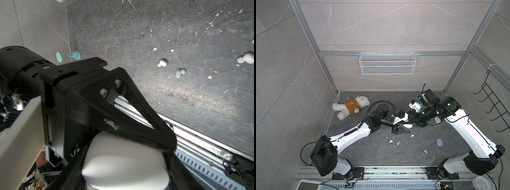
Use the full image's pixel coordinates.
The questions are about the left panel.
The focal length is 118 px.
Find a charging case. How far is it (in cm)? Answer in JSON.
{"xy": [125, 161], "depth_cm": 6.9}
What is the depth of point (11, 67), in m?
0.118
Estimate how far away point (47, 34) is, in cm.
60.7
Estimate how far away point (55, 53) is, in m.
0.666
